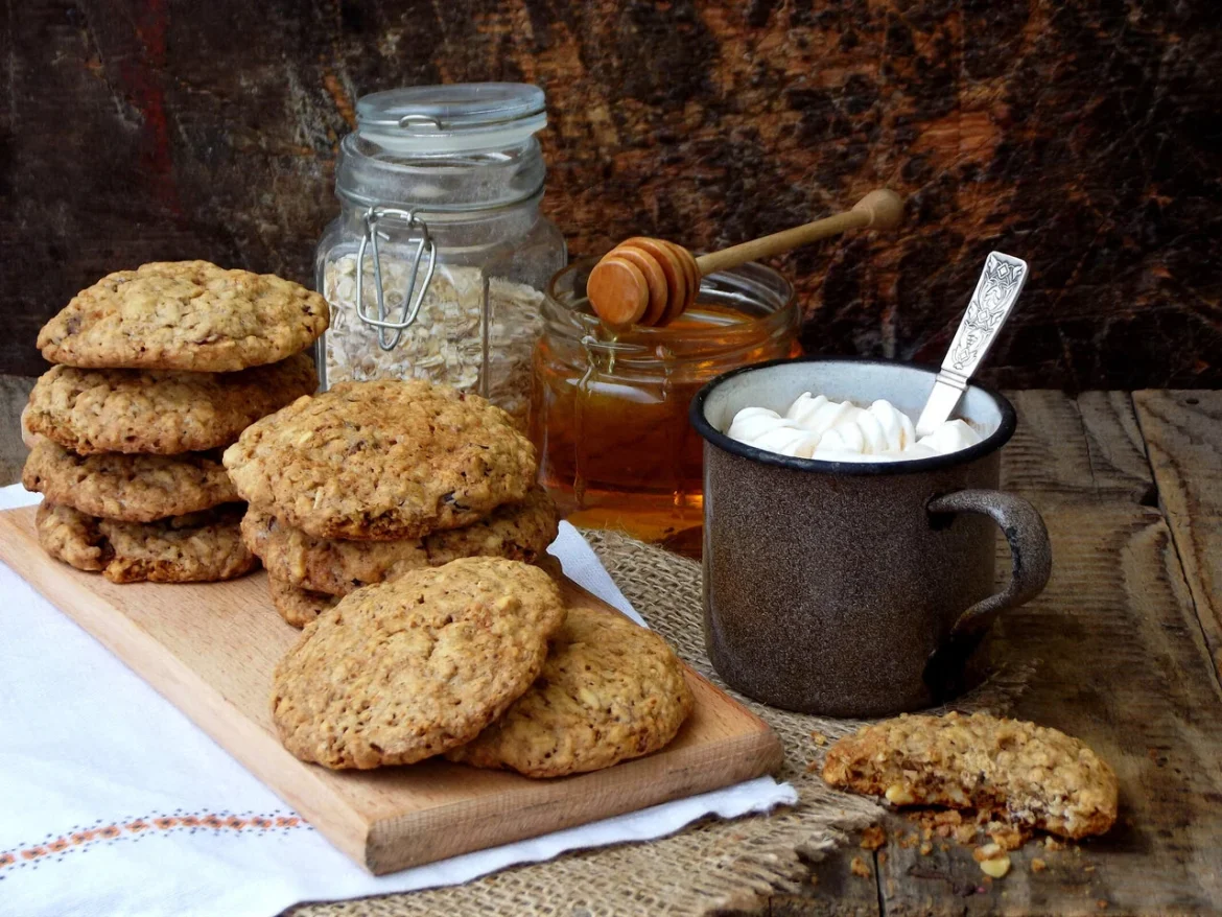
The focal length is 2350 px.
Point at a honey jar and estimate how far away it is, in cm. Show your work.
Location: (644, 398)
Edges: (561, 510), (752, 263)
Span in pixels = √((752 − 561)² + (510 − 263)²) = 312 px
Actual span ≈ 12.0 cm
Distance = focal length × actual span / span in pixels = 2350 × 12.0 / 312 = 90.4 cm
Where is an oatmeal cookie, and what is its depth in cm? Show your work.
Location: (381, 461)
Edges: (225, 466), (533, 456)
Span in pixels = √((533 − 225)² + (466 − 456)²) = 308 px
Actual span ≈ 9.9 cm
Distance = focal length × actual span / span in pixels = 2350 × 9.9 / 308 = 75.5 cm
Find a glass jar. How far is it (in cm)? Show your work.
Location: (441, 242)
Edges: (426, 377), (455, 86)
Span in pixels = √((455 − 426)² + (377 − 86)²) = 292 px
Actual span ≈ 11.4 cm
Distance = focal length × actual span / span in pixels = 2350 × 11.4 / 292 = 91.7 cm
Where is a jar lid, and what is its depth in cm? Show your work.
Location: (452, 117)
Edges: (357, 122), (545, 113)
Span in pixels = √((545 − 357)² + (122 − 113)²) = 188 px
Actual span ≈ 7.3 cm
Distance = focal length × actual span / span in pixels = 2350 × 7.3 / 188 = 91.2 cm
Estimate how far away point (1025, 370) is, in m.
1.083
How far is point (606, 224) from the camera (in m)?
1.057
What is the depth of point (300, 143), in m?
1.055
